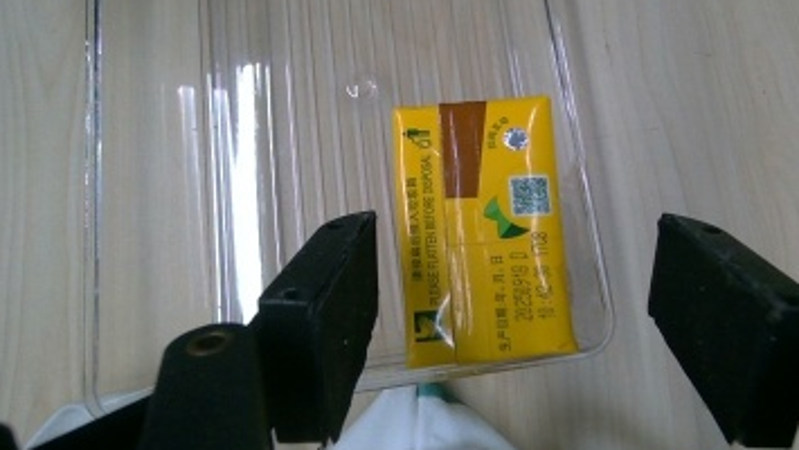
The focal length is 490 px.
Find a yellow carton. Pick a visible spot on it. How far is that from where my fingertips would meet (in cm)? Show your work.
Where the fingertips would meet: at (506, 237), depth ≈ 11.2 cm
Yellow carton: at (480, 208), depth ≈ 11.5 cm
Ahead = object depth − fingertip depth = 11.5 − 11.2 = 0.3 cm
Right of the fingertips ≈ -0.6 cm
Down from the fingertips ≈ -0.7 cm
Distance = √(ahead² + right² + down²) = √(0.3² + (-0.6)² + (-0.7)²) = 1.0 cm
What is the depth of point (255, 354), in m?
0.060
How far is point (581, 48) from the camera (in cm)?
25.1
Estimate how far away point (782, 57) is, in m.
0.256
